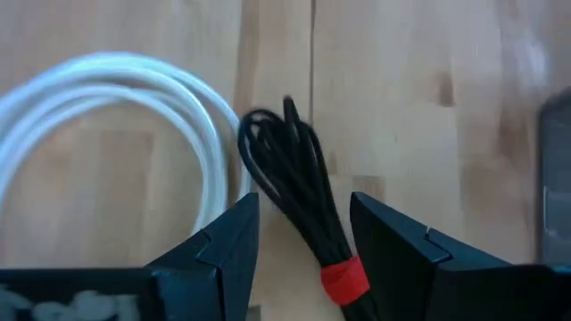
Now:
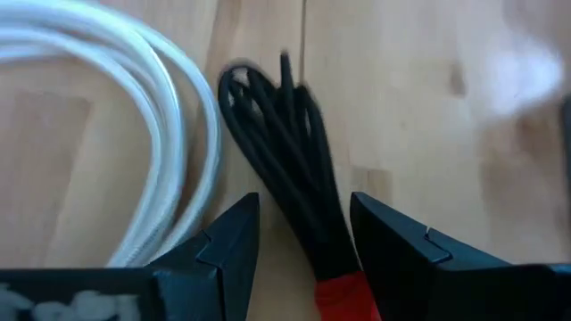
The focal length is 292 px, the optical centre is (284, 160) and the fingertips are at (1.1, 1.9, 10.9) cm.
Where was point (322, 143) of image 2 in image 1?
[318, 167]
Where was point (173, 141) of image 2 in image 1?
[216, 163]
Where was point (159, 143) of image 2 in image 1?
[206, 165]
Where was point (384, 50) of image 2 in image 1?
[382, 69]
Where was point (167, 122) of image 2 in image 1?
[210, 149]
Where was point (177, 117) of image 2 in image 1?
[217, 145]
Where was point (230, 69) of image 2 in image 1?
[248, 114]
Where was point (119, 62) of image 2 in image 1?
[167, 103]
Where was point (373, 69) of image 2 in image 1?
[371, 88]
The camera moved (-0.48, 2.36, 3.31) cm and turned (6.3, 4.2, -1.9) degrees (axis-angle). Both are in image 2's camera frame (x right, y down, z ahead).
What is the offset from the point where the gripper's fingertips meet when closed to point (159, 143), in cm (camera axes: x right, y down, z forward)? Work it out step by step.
Same point in image 1: (206, 165)
Lens distortion: small
Corrected for the turn = (206, 165) rotated by (-6.3, -4.2, 1.9) degrees = (181, 195)
Disparity in y = 195 - 143 = 52 px
Pixels from centre = 195 - 160 = 35 px
Depth = (focal length × move down - pixels from centre × move ahead) / disparity = (292 × 2.36 - 35 × 3.31) / 52 = (689.12 - 115.85) / 52 = 573.27 / 52 = 11.0 cm
Right of the camera = (x - centre x) × depth / focal length = (159 - 284) × 11.0 / 292 = -4.7 cm
Down from the camera = (y - centre y) × depth / focal length = (143 - 160) × 11.0 / 292 = -0.6 cm
From the fingertips = (right, down, depth) - fingertips = (-4.7, -0.6, 11.0) - (1.1, 1.9, 10.9) = (-5.8, -2.5, 0.1) cm
Between the fingers? no
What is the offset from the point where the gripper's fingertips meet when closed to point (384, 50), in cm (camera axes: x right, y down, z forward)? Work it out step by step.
Same point in image 1: (382, 69)
Lens distortion: small
Corrected for the turn = (382, 69) rotated by (-6.3, -4.2, 1.9) degrees = (359, 107)
Disparity in y = 107 - 50 = 57 px
Pixels from centre = 107 - 160 = -53 px
Depth = (focal length × move down - pixels from centre × move ahead) / disparity = (292 × 2.36 - (-53) × 3.31) / 57 = (689.12 - (-175.43)) / 57 = 864.55 / 57 = 15.2 cm
Right of the camera = (x - centre x) × depth / focal length = (384 - 284) × 15.2 / 292 = 5.2 cm
Down from the camera = (y - centre y) × depth / focal length = (50 - 160) × 15.2 / 292 = -5.7 cm
From the fingertips = (right, down, depth) - fingertips = (5.2, -5.7, 15.2) - (1.1, 1.9, 10.9) = (4.1, -7.6, 4.3) cm
Between the fingers? no
